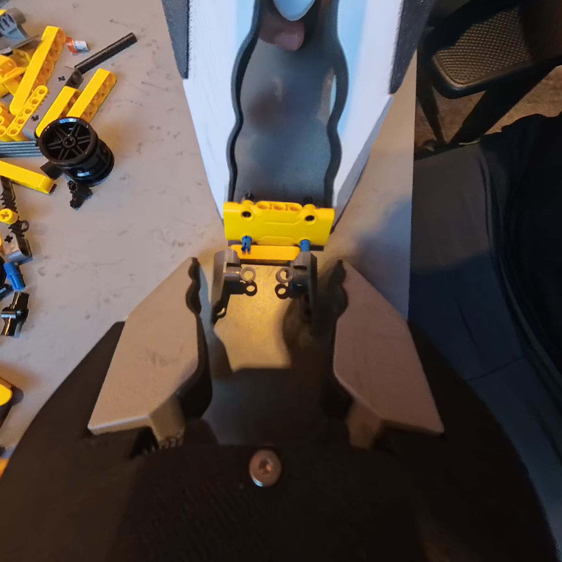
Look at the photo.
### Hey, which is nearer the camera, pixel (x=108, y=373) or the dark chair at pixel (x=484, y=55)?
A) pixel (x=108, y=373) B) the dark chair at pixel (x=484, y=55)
A)

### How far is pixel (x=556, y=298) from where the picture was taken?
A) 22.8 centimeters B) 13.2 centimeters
A)

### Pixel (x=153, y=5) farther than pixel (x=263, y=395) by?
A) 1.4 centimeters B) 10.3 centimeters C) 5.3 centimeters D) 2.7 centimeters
C)

